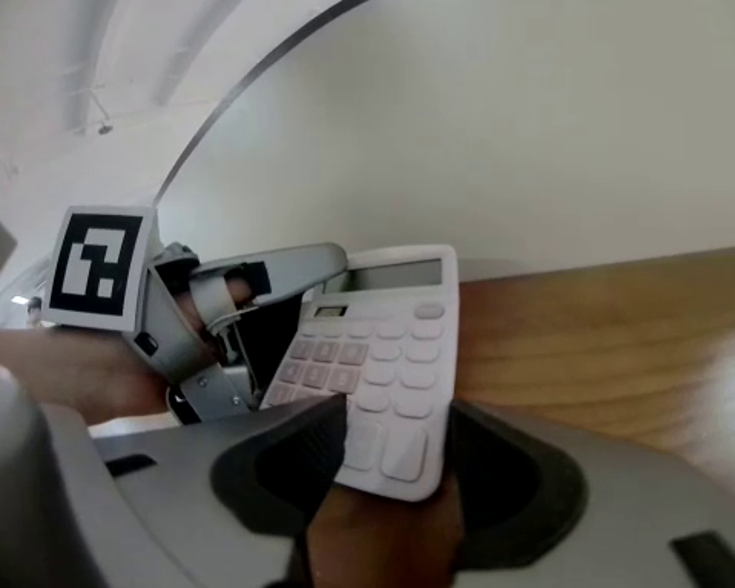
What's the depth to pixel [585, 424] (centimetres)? In this image, the depth of pixel [585, 424] is roughly 7.1 cm.
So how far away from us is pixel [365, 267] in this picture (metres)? The range from the camera to pixel [365, 267] is 0.143 m.
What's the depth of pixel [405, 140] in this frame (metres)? The distance from the camera to pixel [405, 140] is 0.151 m.
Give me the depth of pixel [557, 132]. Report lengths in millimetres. The camera is separated from pixel [557, 132] by 103 mm.
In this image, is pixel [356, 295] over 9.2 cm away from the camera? yep
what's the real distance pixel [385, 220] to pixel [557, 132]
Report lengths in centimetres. The distance of pixel [385, 220] from pixel [557, 132] is about 14.9 cm.
